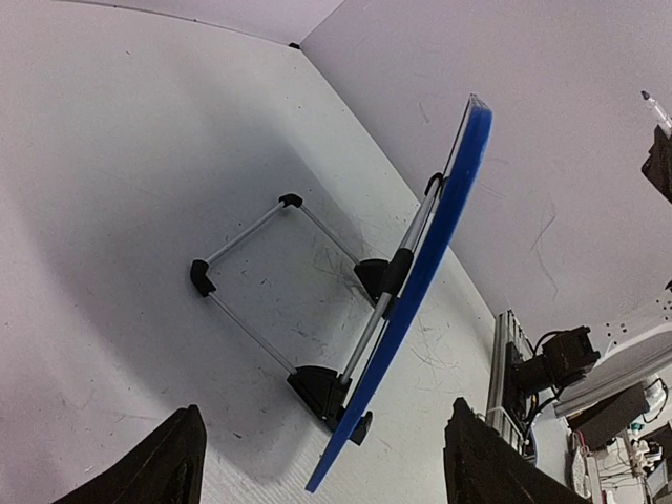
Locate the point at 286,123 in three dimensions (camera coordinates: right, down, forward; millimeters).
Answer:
(-53, -159, 446)

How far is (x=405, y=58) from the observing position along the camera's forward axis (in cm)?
63.9

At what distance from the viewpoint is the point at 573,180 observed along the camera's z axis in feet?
1.84

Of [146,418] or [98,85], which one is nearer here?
[146,418]

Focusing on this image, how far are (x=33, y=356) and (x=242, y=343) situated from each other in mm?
134

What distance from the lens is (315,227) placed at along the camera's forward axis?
14.46 inches

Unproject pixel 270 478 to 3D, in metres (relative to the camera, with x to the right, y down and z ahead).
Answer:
(-0.035, 0.142, 0.185)

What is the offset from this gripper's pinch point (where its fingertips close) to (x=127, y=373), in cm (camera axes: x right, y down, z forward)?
(-10.7, 1.6, 6.9)

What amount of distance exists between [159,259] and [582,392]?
91.6 centimetres

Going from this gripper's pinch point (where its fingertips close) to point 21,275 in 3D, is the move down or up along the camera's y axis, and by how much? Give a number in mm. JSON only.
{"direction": "up", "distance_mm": 36}

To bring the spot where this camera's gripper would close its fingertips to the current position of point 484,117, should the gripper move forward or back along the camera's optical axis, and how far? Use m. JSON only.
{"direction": "back", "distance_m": 0.019}

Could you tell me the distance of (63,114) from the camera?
20.5 centimetres

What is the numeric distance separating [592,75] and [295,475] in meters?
0.75

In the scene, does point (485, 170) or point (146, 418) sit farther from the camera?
point (485, 170)

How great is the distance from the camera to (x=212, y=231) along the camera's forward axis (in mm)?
264

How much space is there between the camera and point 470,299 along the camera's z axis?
1.983 ft

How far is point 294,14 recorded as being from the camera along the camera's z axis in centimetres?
60.3

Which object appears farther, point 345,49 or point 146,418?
point 345,49

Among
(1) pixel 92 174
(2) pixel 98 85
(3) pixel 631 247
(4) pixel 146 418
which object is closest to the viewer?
(4) pixel 146 418

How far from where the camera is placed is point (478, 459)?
0.07 m

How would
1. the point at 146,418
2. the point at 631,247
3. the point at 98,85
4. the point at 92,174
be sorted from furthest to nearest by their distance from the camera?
the point at 631,247
the point at 98,85
the point at 92,174
the point at 146,418

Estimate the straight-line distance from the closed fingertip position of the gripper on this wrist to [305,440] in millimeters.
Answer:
149

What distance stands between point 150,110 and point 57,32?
13.7cm

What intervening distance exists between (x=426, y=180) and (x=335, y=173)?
30.1 cm

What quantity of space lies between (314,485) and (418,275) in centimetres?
14.2

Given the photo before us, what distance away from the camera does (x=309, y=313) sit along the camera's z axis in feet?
0.96

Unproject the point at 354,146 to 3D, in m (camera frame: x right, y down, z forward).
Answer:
(0.045, -0.164, 0.576)
